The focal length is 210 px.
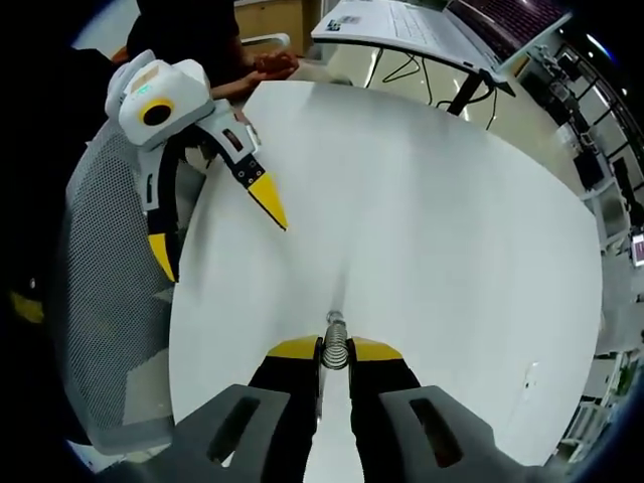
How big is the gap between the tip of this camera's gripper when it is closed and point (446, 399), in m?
0.086

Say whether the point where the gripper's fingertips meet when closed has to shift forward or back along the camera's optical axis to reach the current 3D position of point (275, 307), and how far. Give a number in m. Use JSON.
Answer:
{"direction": "forward", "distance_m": 0.092}

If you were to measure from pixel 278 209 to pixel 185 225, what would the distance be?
0.172 meters

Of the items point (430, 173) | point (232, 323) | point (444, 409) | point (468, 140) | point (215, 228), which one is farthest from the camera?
point (468, 140)

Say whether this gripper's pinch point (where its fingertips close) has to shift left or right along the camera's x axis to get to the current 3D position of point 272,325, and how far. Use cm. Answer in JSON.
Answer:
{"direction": "left", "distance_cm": 6.6}

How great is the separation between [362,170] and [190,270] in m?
0.251

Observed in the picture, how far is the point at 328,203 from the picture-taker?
24.6cm

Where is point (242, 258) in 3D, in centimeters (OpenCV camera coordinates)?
(-10.0, 1.5, 22.8)

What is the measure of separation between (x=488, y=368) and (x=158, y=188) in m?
0.446

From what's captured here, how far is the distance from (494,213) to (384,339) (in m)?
0.251

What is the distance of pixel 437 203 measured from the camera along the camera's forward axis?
253mm

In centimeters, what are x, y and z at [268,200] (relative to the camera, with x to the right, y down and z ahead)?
(-4.9, -3.5, 16.1)

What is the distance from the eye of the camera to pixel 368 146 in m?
0.269

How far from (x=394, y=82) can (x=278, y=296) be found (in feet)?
5.693

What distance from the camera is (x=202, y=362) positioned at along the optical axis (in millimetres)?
196

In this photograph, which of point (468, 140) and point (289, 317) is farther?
point (468, 140)

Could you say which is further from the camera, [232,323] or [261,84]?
[261,84]

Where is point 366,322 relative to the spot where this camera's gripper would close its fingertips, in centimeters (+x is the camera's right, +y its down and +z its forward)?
(3.6, 2.2, 9.1)

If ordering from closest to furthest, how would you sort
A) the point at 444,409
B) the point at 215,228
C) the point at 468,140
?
1. the point at 444,409
2. the point at 215,228
3. the point at 468,140

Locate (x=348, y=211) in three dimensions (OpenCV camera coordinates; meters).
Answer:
(0.022, -0.038, 0.245)

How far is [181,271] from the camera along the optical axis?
22.1 cm

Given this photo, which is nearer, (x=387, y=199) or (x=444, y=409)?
(x=444, y=409)

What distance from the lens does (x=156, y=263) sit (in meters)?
0.216

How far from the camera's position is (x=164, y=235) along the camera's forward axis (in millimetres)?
144

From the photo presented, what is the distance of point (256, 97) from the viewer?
0.291 metres

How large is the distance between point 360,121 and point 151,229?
11.93 inches

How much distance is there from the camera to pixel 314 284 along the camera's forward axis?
0.736ft
